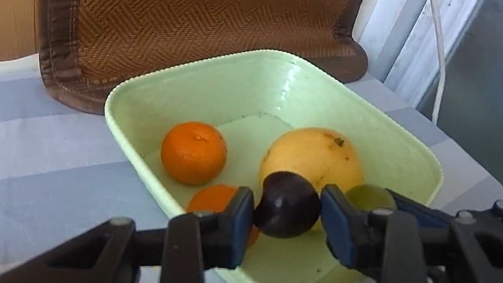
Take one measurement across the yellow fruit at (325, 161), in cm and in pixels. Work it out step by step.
Actual size ≈ 5.6 cm
Edges: (267, 152), (362, 167)
Size in the image = √((362 − 267)² + (167 − 152)²) = 96 px
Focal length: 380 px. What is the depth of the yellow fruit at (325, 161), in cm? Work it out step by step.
Distance from the camera = focal length × actual size / size in the image = 380 × 5.6 / 96 = 22.2 cm
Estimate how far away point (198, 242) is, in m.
0.086
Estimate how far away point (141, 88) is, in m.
0.223
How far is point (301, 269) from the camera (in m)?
0.210
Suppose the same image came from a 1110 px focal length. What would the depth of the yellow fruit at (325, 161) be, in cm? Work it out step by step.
Distance from the camera = focal length × actual size / size in the image = 1110 × 5.6 / 96 = 64.8 cm
